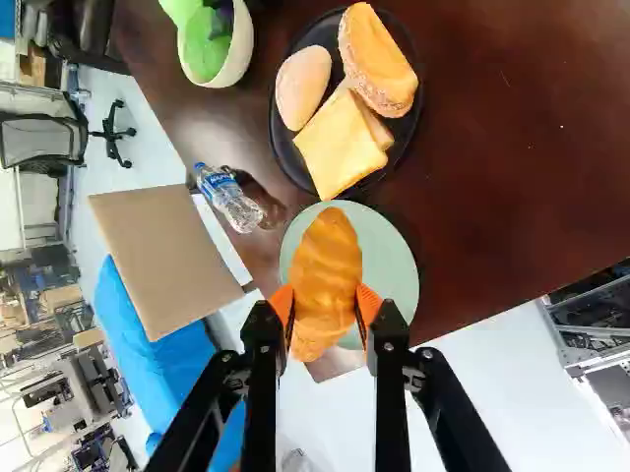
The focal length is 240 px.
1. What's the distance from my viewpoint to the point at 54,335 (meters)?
4.308 m
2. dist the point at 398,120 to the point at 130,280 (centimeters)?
78.7 cm
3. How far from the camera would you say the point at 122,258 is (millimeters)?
648 mm
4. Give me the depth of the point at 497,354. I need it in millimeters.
906 mm
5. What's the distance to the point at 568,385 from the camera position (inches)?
31.8 in
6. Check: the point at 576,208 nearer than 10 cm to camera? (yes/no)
No
